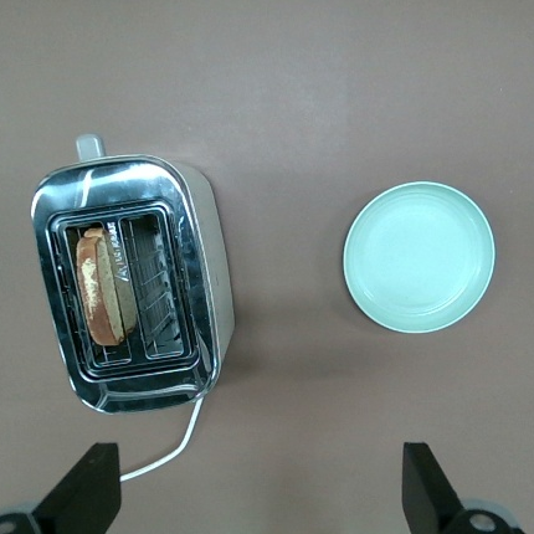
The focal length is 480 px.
**Question:** In a straight line, how far is the toaster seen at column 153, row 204 from the fingertips?
**Answer:** Roughly 326 millimeters.

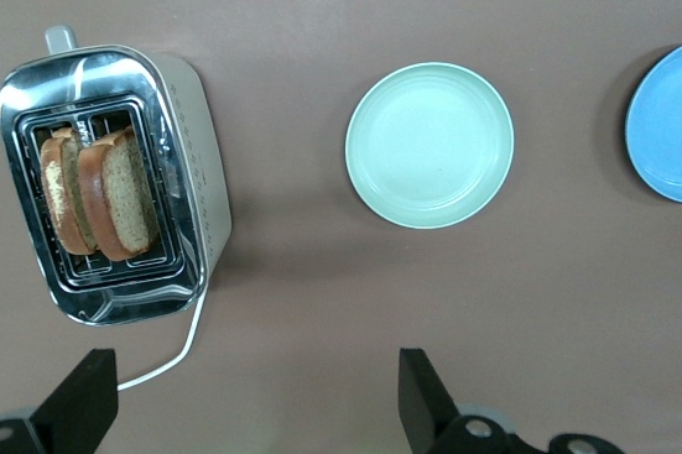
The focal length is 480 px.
**Question:** In a straight line, how far is the toaster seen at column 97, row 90 from the fingertips?
**Answer:** Roughly 309 millimeters.

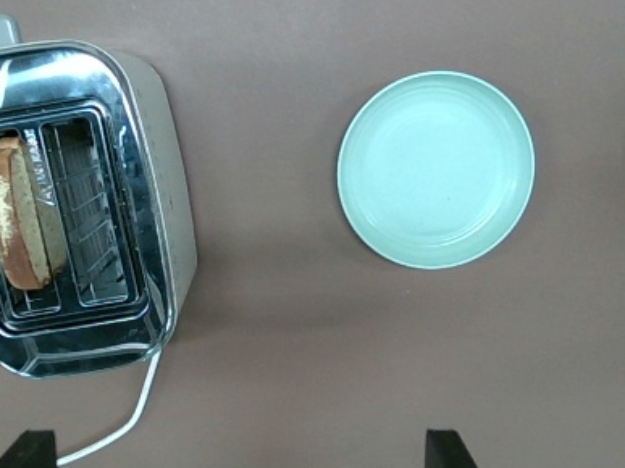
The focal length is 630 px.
**Question:** In a straight line, how far is the toaster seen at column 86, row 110 from the fingertips?
**Answer:** Roughly 333 millimeters.

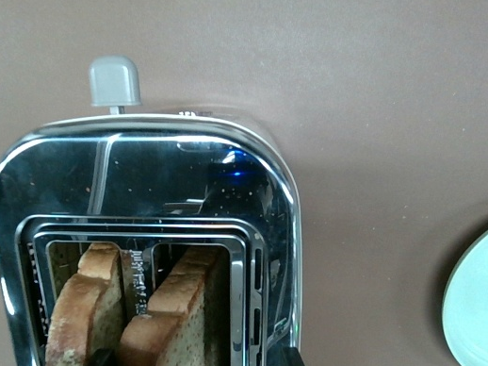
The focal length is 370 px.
**Question:** In a straight line, how far is the plate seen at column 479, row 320 from the fingertips?
**Answer:** Roughly 322 millimeters.

